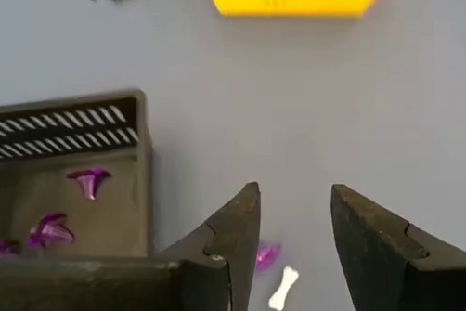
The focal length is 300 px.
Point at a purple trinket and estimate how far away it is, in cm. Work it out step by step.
Position in the image: (267, 254)
Endpoints: (268, 244), (268, 267)
Apparent size = 267 - 244 = 23 px
True size: about 1.4 cm
Distance from the camera = focal length * true size / apparent size = 300 * 1.4 / 23 = 18.3 cm
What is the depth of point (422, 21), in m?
0.261
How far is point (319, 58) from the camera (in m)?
0.248
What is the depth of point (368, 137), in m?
0.223
